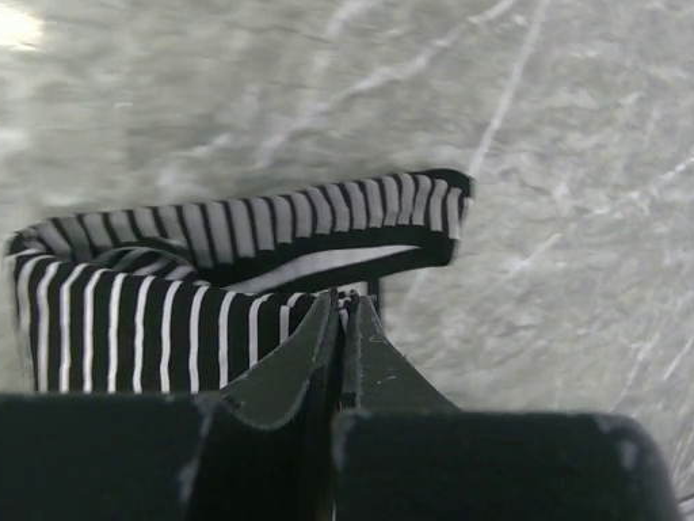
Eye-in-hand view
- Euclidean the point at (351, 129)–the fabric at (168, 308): 12.7 cm
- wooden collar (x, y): No wooden collar in this image
